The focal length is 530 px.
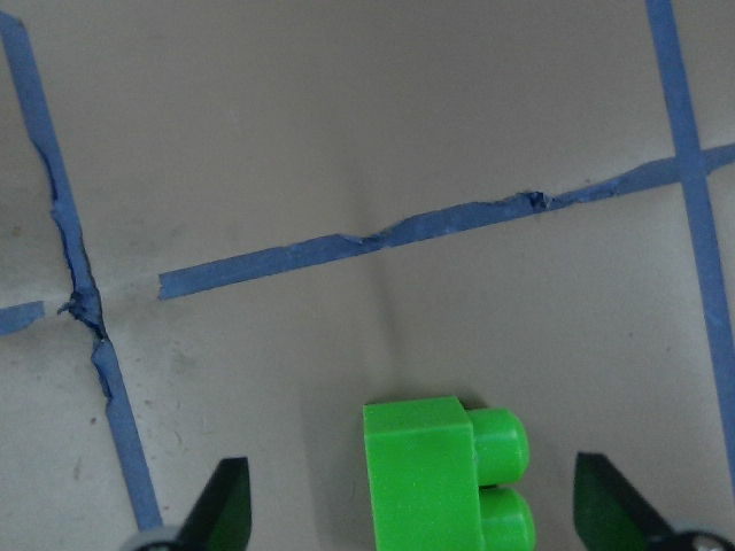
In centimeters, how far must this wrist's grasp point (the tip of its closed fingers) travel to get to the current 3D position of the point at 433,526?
3.8

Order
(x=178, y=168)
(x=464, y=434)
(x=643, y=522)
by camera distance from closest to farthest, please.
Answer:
(x=643, y=522), (x=464, y=434), (x=178, y=168)

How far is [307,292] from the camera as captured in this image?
0.208m

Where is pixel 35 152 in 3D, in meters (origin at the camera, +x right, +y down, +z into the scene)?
(-0.127, -0.047, 0.202)

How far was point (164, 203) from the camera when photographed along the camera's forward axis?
0.669 ft

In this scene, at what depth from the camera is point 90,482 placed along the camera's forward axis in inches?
8.43

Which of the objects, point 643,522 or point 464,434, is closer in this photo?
point 643,522

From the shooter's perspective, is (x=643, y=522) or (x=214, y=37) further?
(x=214, y=37)

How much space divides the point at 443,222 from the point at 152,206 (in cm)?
11.2

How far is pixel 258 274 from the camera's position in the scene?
0.680 feet

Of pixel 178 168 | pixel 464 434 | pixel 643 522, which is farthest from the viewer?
pixel 178 168

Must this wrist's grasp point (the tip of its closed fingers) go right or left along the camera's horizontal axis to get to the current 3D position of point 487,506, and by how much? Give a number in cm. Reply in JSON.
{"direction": "right", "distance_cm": 3.1}

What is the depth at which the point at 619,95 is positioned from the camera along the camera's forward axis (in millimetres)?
203

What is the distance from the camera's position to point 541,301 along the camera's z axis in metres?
0.210

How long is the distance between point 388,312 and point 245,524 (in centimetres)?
9.5

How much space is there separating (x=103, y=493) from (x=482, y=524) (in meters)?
0.150

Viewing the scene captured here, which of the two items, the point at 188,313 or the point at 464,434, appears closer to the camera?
the point at 464,434

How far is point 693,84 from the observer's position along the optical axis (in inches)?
8.01

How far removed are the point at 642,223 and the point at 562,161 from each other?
4.0cm

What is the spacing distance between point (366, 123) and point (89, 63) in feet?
0.349

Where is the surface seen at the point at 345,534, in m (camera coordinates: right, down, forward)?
(-0.010, 0.106, 0.218)

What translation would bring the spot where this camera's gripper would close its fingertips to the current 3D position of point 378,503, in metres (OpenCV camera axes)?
(-0.009, 0.020, 0.022)

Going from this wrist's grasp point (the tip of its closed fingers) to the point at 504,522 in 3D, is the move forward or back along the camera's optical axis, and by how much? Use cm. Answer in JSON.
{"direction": "forward", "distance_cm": 3.1}

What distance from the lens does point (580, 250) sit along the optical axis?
209 mm

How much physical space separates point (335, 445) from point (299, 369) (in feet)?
0.114

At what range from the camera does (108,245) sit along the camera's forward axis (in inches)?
8.08

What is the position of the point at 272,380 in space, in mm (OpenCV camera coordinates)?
(-38, 42, 211)
